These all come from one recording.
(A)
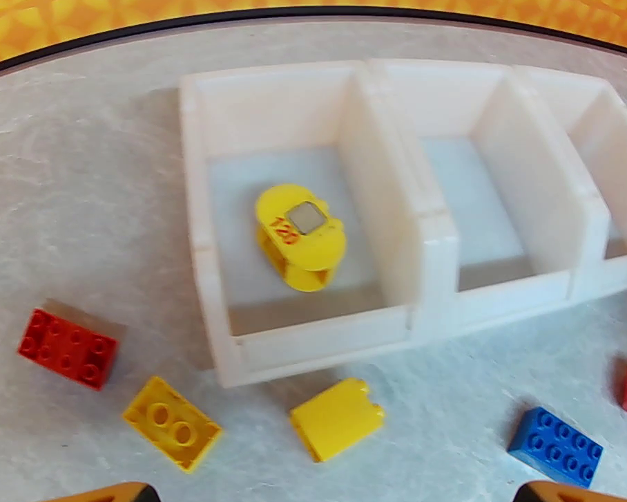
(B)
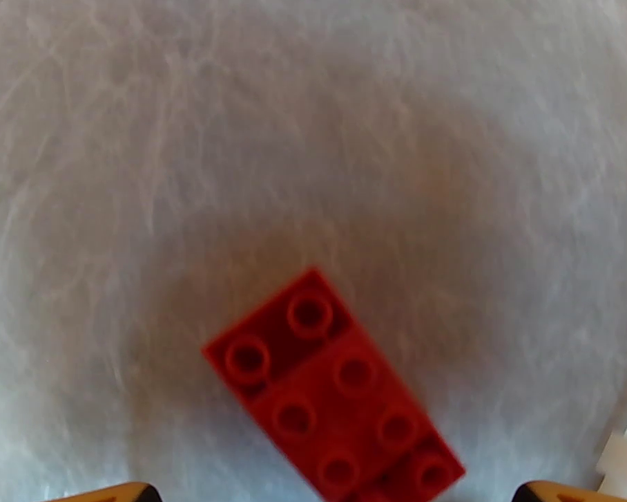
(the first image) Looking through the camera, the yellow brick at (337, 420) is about 228 millimeters away.
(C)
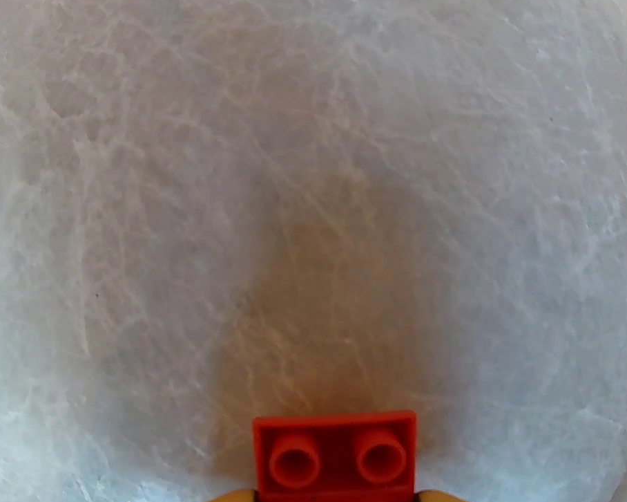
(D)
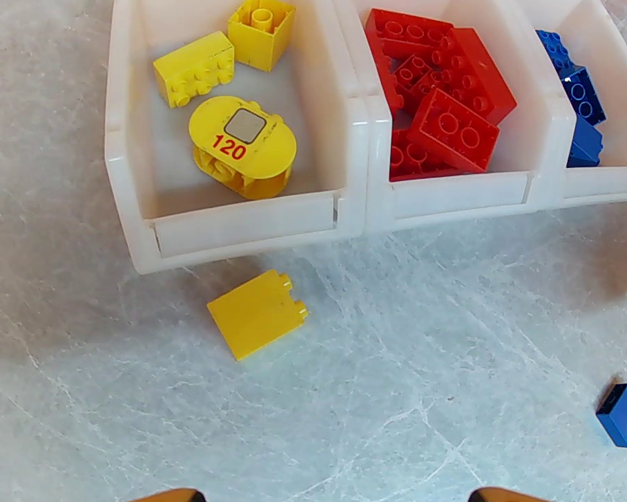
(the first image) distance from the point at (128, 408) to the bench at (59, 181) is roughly 191 millimeters
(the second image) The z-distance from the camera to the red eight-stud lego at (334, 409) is 97 millimeters.
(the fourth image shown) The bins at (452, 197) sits 246 millimeters from the camera.
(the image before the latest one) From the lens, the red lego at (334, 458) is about 85 millimeters away.
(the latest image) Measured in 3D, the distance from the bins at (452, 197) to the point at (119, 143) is 173 millimeters.
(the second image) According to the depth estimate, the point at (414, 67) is 128 millimeters from the camera.
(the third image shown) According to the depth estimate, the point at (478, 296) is 104 millimeters from the camera.
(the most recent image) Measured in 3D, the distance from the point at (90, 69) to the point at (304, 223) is 202 millimeters.
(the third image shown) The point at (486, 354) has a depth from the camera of 104 millimeters.
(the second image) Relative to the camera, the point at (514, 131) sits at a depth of 129 millimeters.
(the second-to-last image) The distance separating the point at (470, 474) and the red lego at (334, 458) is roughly 43 millimeters.
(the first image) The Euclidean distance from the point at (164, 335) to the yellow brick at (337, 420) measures 117 millimeters.
